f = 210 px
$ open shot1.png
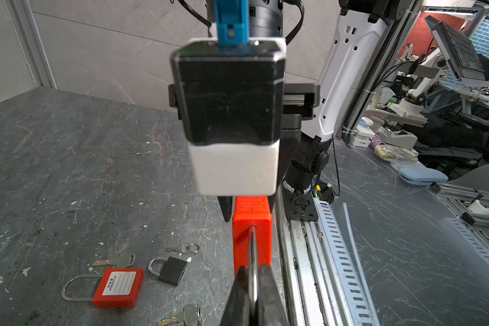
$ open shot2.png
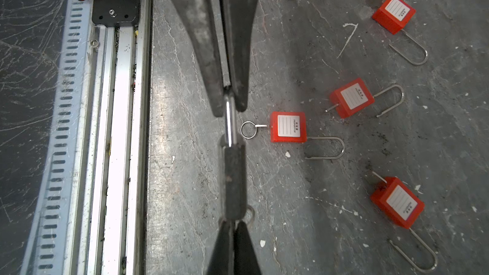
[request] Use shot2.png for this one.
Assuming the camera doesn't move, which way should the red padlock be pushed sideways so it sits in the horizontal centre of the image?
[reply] Left
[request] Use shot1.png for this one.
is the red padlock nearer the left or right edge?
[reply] Left
